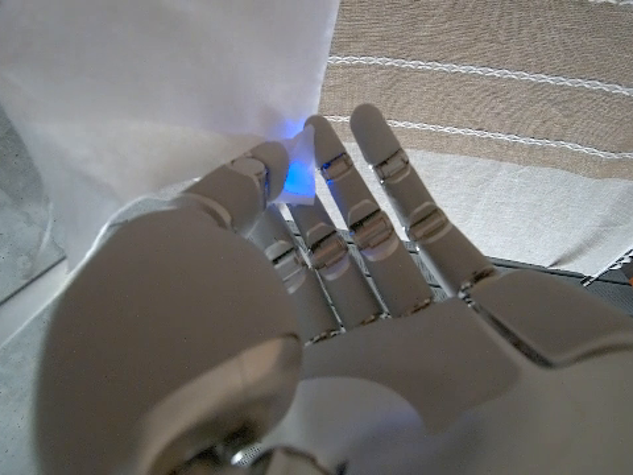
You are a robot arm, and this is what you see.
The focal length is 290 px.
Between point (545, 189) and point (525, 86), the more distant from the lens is point (545, 189).
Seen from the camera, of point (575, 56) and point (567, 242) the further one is point (567, 242).
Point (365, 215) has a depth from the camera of 4.6 in.
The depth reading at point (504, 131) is 22.9 in.
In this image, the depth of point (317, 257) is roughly 4.6 in.
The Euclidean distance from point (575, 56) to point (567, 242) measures 18.2 in.
